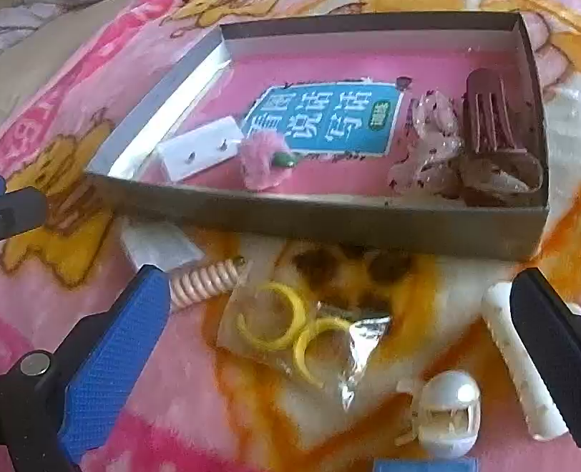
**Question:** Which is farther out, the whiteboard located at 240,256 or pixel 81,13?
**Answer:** This photo doesn't show any whiteboard.

